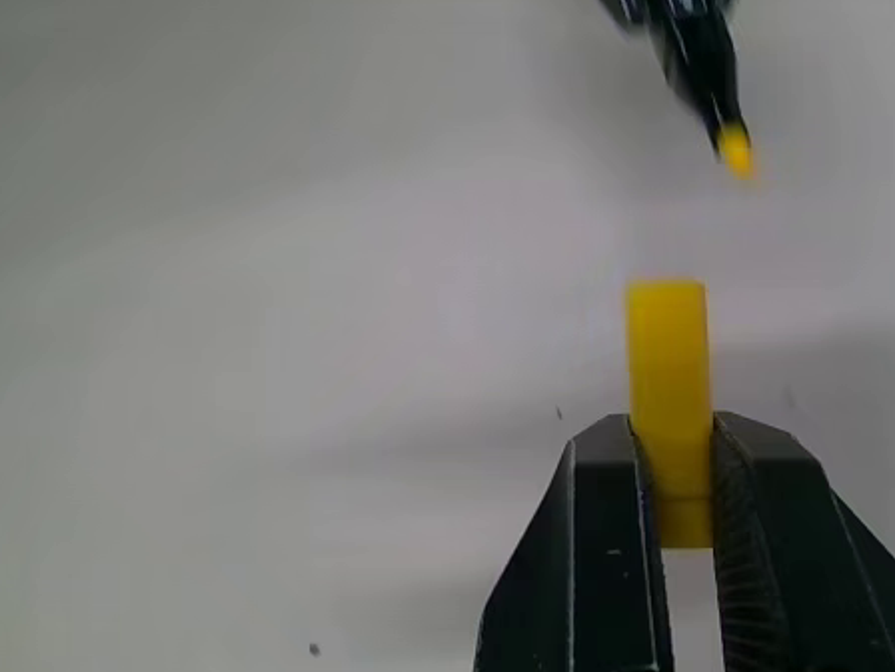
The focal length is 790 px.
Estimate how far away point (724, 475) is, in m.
0.084
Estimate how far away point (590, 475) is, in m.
0.079
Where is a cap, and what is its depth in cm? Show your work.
Location: (666, 387)
Endpoints: (666, 281), (676, 547)
Size in pixels = √((676 − 666)² + (547 − 281)²) = 266 px
True size ≈ 3.1 cm
Depth = focal length × true size / size in pixels = 790 × 3.1 / 266 = 9.2 cm
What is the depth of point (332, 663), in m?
0.159
